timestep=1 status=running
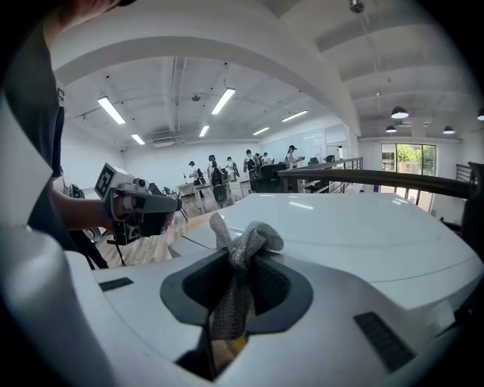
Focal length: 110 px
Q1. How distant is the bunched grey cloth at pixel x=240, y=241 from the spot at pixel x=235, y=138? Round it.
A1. 6.6 m

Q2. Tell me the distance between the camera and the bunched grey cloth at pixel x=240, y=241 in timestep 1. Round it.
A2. 0.1 m

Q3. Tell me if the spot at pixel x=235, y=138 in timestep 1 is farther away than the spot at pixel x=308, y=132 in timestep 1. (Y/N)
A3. Y

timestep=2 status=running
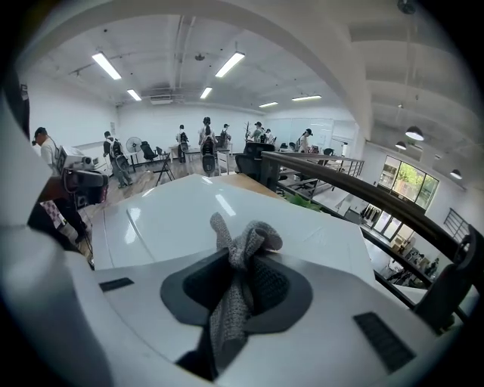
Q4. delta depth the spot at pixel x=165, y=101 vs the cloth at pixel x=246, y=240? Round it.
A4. 3.6 m

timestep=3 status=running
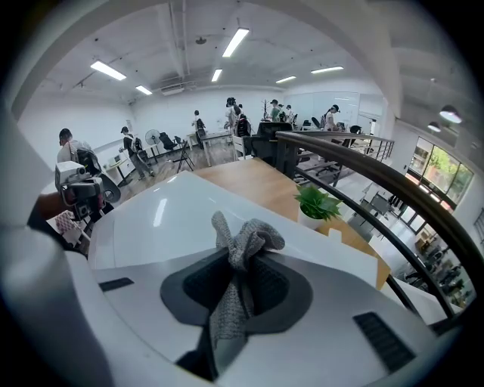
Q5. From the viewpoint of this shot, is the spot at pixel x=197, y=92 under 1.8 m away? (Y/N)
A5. N

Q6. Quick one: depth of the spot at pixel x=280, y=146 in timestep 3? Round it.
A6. 0.9 m

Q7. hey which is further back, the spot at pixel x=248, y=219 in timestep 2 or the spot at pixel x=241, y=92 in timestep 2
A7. The spot at pixel x=241, y=92 in timestep 2

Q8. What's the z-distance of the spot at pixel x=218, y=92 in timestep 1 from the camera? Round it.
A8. 3.0 m

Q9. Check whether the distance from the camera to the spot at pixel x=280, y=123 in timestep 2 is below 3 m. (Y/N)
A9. N

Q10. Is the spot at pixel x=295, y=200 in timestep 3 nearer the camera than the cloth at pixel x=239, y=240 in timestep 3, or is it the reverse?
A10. The cloth at pixel x=239, y=240 in timestep 3

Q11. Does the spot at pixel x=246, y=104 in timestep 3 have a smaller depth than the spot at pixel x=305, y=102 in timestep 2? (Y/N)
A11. N

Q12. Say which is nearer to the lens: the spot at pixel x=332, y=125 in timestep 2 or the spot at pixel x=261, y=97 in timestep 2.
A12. The spot at pixel x=332, y=125 in timestep 2

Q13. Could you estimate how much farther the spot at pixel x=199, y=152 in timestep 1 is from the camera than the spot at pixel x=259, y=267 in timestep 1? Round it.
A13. 5.5 m

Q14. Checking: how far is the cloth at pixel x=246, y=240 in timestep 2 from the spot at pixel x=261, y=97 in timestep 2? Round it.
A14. 7.3 m

